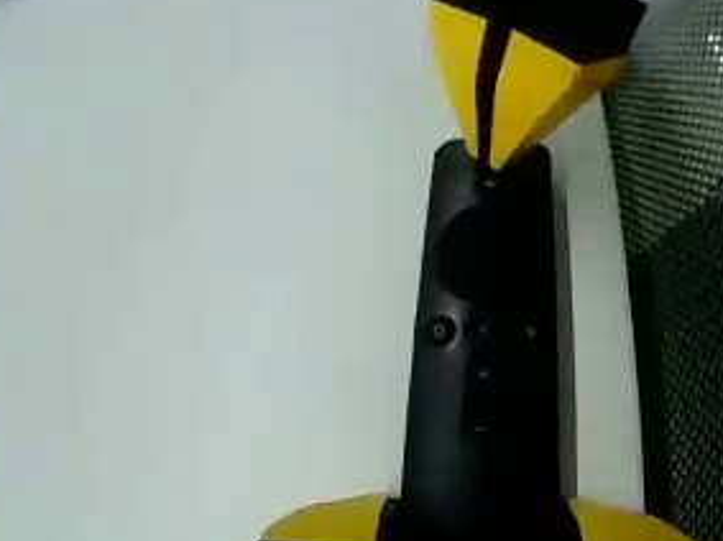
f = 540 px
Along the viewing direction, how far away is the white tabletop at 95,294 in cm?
18.5

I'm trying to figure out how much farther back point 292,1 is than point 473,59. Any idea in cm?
11.4

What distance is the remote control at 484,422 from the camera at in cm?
13.0

